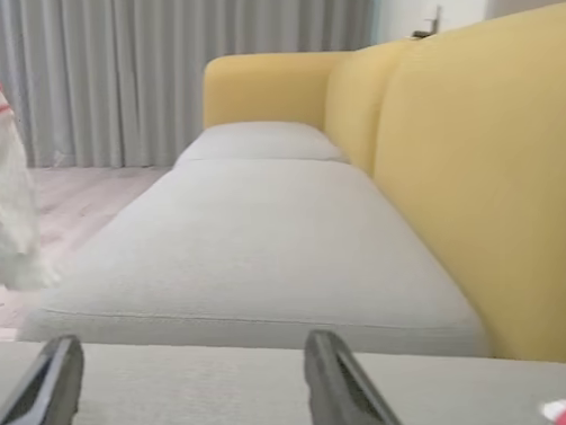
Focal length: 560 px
Of point [143, 268] and point [378, 58], which one is farther from the camera? Tell me briefly.
Point [378, 58] is farther.

Depth estimate for point [554, 77], please. Tell me briefly.
It's 68.4 cm away.

Of the two, point [224, 280] and point [119, 155], which is closest to the camera? Tell me briefly.
Point [224, 280] is closer to the camera.

